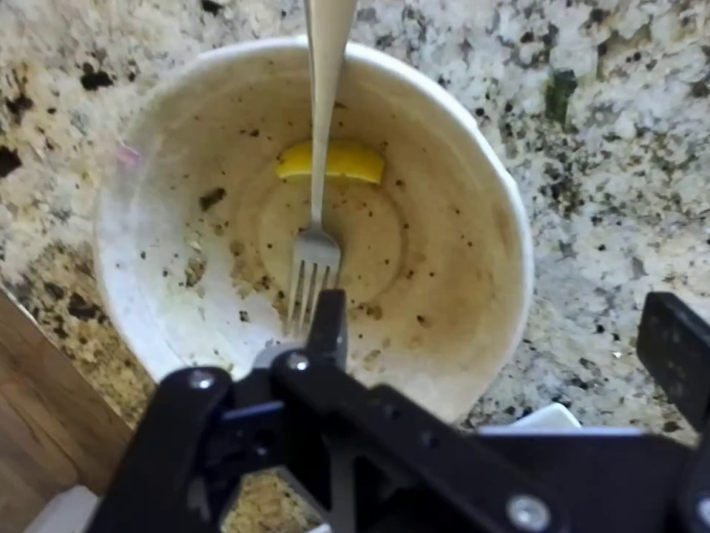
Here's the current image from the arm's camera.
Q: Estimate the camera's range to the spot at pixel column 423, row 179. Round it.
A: Roughly 28 cm.
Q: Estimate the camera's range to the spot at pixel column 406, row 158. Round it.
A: Roughly 28 cm.
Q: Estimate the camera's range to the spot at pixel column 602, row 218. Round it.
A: Roughly 28 cm.
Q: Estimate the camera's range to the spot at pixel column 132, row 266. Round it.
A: Roughly 27 cm.
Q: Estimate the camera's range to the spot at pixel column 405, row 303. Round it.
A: Roughly 31 cm.
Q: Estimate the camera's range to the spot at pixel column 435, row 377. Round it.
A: Roughly 28 cm.
